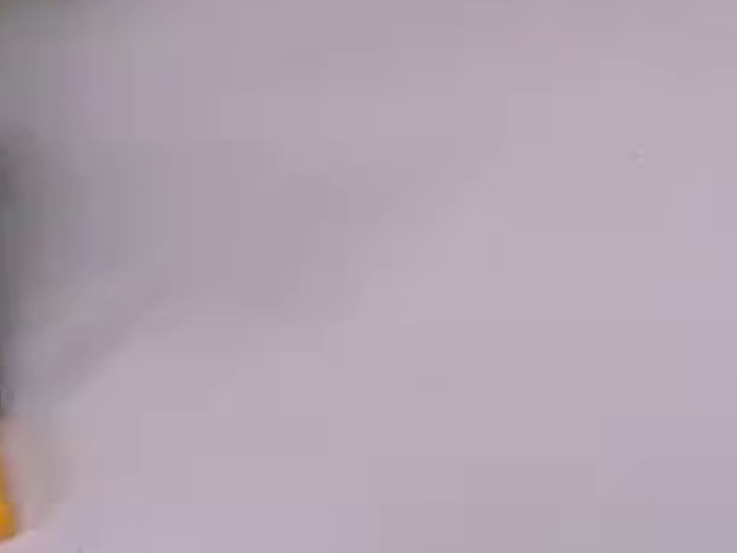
Find the real distance, not the image one, between the point at [154, 148] and the point at [551, 245].
a: 20 in
b: 11 in
c: 6 in
c
Find the real distance, not the image one, between the point at [491, 392] and the point at [250, 531].
a: 5 in
b: 3 in
b
Find the real distance, not the image one, between the point at [157, 463] and the point at [664, 49].
a: 10 in
b: 5 in
a
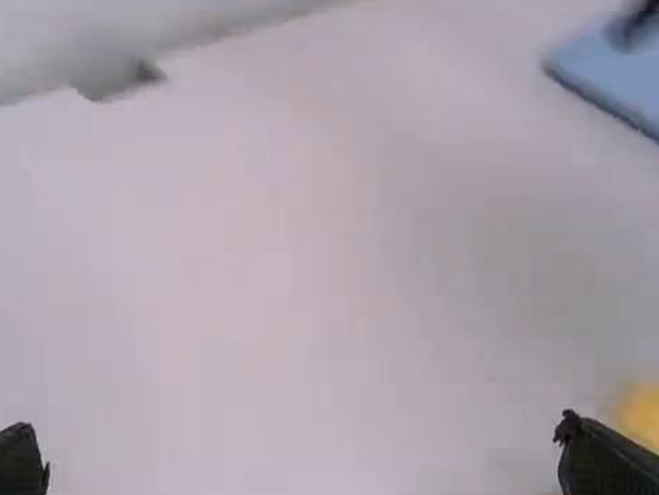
Find the real distance, not the image one, between the point at [97, 95] and the point at [174, 438].
a: 5 in
b: 11 in
b
Find the real distance, not the image one, between the point at [43, 168] and the point at [223, 63].
a: 4 in
b: 13 in
c: 7 in
d: 2 in
c
Find the real distance, not the image one, between the point at [522, 378] and the point at [579, 265].
a: 2 in
b: 1 in
c: 8 in
d: 4 in
d
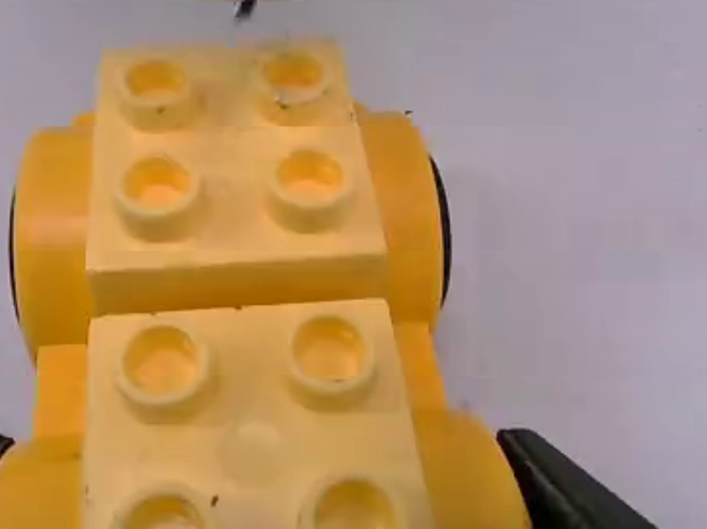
Find the real distance, not the image one, between the point at [96, 352] and the point at [624, 368].
a: 6 in
b: 3 in
c: 9 in
b
Find the real distance, not the image one, between the point at [139, 176] and the point at [561, 234].
a: 2 in
b: 5 in
c: 9 in
d: 3 in
d
Find the real distance, not the image one, between the point at [86, 51] and the point at [345, 483].
a: 5 in
b: 3 in
a
